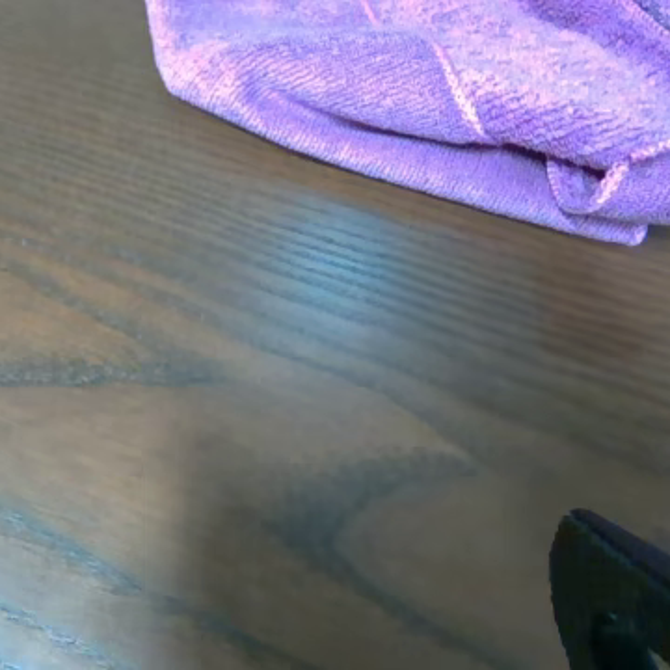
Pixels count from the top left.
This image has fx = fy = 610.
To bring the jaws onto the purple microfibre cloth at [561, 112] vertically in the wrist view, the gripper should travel 5.6cm up.
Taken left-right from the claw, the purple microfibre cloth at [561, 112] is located 9.6cm right.
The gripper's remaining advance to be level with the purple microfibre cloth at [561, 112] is 13.0cm.
